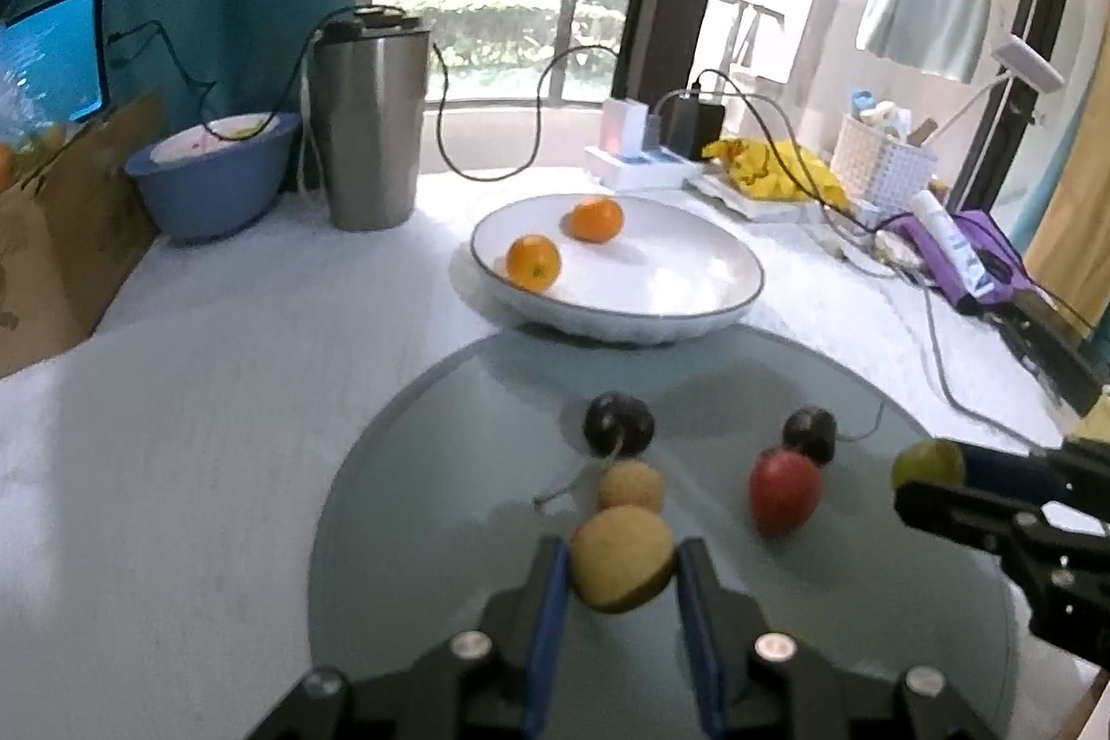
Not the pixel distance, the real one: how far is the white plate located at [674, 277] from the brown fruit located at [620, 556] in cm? 24.2 centimetres or so.
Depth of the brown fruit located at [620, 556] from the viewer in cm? 11.1 centimetres from the camera.
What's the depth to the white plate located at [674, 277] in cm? The depth is 31.3 centimetres.
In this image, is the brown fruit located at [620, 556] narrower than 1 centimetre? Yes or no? No
